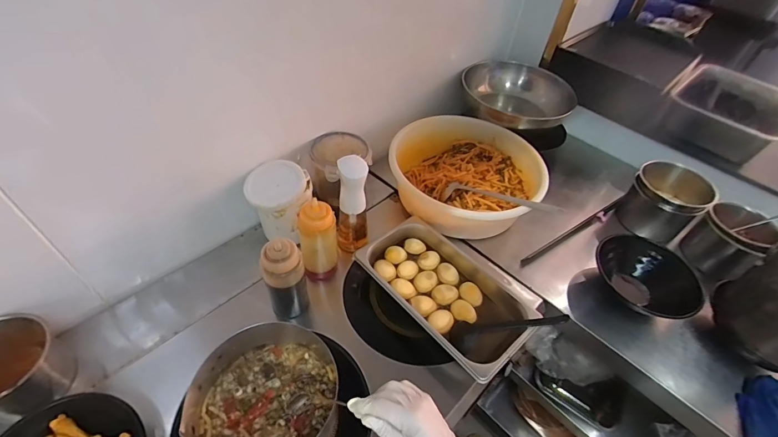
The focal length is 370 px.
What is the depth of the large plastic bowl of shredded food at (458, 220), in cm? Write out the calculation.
Opposite edges: (392, 174), (549, 174)
Physical size ≈ 37.5 cm
Size in the image = 549 - 392 = 157 px
Distance = focal length · physical size / size in the image = 370 · 37.5 / 157 = 88.4 cm
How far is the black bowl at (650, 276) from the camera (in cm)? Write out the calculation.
Opposite edges: (606, 238), (692, 316)
Physical size ≈ 23.9 cm
Size in the image = √((692 - 606)² + (316 - 238)²) = 116 px
Distance = focal length · physical size / size in the image = 370 · 23.9 / 116 = 76.2 cm
